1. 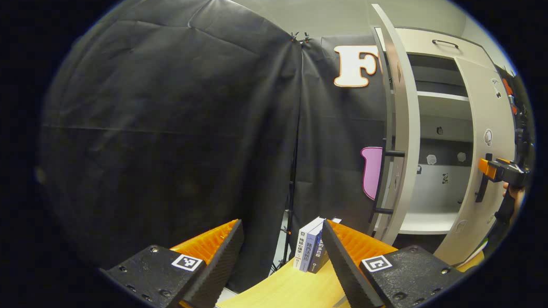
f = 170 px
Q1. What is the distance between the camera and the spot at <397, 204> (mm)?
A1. 153 millimetres

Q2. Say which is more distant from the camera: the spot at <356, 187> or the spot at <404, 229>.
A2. The spot at <356, 187>

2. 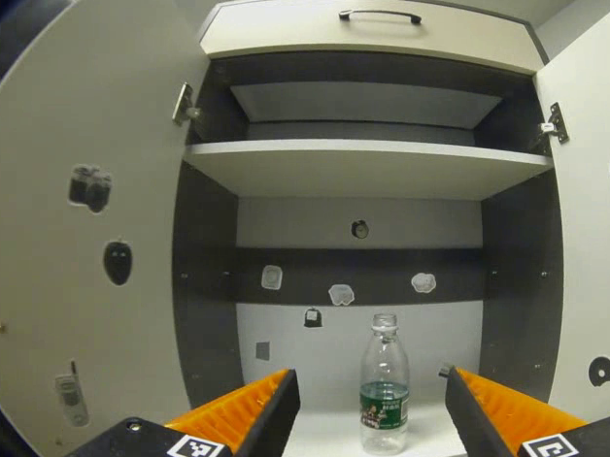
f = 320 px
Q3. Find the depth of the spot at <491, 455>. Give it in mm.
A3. 61 millimetres

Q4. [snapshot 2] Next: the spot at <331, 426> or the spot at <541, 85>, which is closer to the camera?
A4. The spot at <541, 85>

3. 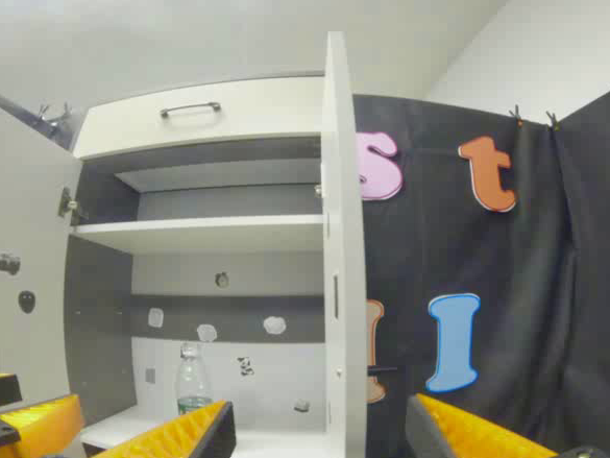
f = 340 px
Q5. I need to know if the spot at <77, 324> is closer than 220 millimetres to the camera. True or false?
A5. False

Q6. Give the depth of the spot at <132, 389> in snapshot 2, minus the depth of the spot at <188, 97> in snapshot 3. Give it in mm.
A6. -380 millimetres

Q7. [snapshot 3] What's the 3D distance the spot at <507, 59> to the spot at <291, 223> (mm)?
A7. 1661 millimetres

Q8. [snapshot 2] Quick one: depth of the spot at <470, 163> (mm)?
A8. 349 millimetres

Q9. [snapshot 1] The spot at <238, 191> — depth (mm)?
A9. 544 millimetres

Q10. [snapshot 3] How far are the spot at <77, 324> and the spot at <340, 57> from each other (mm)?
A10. 686 millimetres

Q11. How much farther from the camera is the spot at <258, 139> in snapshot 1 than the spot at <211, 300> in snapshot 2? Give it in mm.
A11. 130 millimetres

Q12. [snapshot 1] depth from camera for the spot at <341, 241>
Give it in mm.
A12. 99 millimetres

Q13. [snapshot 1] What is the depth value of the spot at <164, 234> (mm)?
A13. 343 millimetres

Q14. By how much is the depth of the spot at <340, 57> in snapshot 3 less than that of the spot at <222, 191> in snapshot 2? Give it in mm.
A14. 221 millimetres

